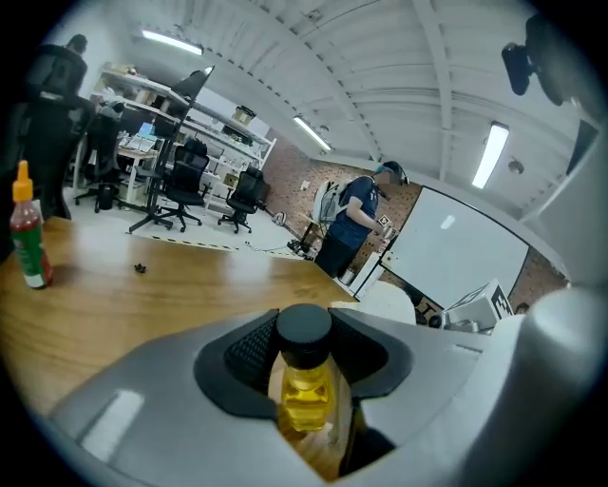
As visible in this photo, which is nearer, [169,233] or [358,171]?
[169,233]

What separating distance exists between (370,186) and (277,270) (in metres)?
0.97

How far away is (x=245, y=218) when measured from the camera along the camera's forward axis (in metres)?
2.88

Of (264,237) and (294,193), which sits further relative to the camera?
(294,193)

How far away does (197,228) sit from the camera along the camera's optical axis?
69.65 inches

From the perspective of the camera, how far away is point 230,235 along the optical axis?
7.078ft

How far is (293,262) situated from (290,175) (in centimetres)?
514.8

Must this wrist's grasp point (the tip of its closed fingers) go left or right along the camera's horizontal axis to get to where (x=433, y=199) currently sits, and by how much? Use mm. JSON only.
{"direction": "right", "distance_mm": 1122}

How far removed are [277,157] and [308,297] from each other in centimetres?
674.3

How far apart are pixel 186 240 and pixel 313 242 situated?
2.72 m

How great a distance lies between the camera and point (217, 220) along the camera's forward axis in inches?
92.87

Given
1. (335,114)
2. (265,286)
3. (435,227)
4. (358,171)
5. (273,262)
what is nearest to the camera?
(265,286)

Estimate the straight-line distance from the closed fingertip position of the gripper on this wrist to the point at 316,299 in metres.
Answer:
0.36

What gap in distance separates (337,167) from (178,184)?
3.84 m

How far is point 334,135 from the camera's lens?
3198 mm

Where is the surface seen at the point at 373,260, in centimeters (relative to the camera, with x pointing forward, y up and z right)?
(243.0, -35.4, 126.8)

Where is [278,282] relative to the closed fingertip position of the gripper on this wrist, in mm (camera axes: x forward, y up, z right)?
(319, -75, -84)

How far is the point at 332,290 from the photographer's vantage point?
550 millimetres

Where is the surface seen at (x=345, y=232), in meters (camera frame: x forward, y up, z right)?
(1.094, 0.063, 0.326)

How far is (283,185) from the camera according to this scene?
517.7 centimetres

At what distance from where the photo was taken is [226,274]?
0.34 metres

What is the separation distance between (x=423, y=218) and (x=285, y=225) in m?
4.04

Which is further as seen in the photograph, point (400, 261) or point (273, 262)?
point (400, 261)

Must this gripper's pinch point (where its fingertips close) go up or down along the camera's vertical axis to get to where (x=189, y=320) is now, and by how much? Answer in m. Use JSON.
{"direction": "down", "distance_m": 0.082}

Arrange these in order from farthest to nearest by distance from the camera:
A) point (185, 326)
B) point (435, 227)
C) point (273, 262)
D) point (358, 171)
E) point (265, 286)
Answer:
point (358, 171), point (435, 227), point (273, 262), point (265, 286), point (185, 326)

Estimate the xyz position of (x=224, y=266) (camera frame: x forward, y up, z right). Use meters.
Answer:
(0.360, -0.072, -0.216)

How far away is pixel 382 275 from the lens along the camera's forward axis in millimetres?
2578
